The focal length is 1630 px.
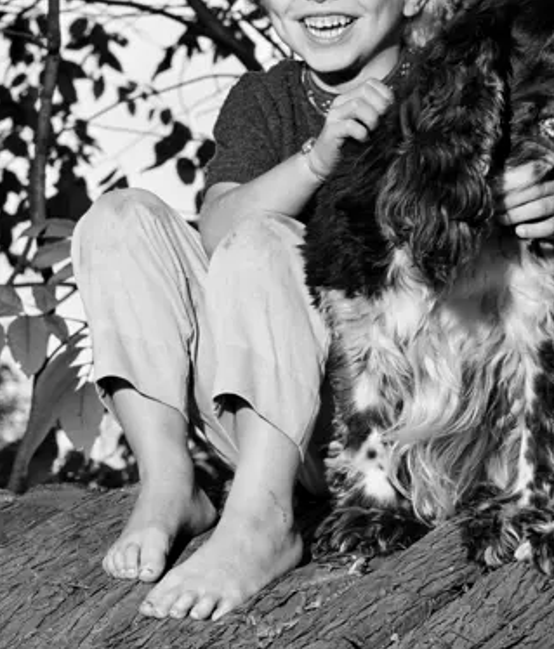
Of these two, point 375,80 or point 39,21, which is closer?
point 375,80

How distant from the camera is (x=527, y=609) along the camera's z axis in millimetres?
2819

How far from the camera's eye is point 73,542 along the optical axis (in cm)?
359

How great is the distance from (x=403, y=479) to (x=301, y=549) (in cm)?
33

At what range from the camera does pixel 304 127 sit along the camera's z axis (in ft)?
12.5

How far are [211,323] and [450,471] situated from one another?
23.9 inches

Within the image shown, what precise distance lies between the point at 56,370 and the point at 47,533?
23.8 inches

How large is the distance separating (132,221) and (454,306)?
0.69 m

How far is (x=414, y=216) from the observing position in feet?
10.4

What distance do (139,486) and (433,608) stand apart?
3.23 feet

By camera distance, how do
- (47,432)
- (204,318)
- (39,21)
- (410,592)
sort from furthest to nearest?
(39,21), (47,432), (204,318), (410,592)

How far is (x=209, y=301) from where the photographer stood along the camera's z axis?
131 inches

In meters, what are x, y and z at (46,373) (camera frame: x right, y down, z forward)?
(-0.59, 0.13, 4.21)

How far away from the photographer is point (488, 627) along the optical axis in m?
2.75

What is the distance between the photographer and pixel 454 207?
3.15 metres

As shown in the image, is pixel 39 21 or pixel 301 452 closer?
pixel 301 452

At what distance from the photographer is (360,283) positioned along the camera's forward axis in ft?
10.9

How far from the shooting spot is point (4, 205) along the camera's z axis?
6906mm

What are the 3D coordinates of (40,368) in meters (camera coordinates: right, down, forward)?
(-0.60, 0.11, 4.22)

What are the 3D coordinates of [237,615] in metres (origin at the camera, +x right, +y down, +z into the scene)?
(-0.07, 0.52, 2.98)

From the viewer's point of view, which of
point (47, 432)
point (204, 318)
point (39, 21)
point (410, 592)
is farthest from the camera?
point (39, 21)

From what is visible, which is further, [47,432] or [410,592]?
[47,432]

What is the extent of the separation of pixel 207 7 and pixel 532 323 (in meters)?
3.86
